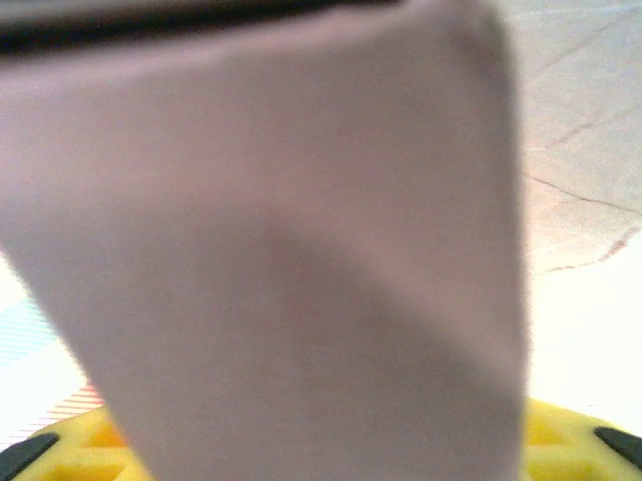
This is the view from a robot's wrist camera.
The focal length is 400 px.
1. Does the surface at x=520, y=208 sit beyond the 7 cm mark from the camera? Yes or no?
Yes.
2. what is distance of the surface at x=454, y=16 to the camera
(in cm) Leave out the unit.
10
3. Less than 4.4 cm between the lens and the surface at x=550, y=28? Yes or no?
No.
